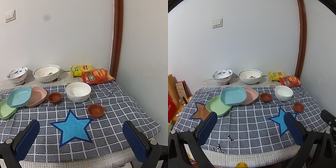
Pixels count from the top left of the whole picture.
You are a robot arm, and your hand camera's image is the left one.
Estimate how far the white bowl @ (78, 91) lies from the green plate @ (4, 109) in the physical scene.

42.7 centimeters

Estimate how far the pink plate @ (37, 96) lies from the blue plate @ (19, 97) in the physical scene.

10.5 centimeters

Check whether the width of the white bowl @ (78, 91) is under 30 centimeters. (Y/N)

Y

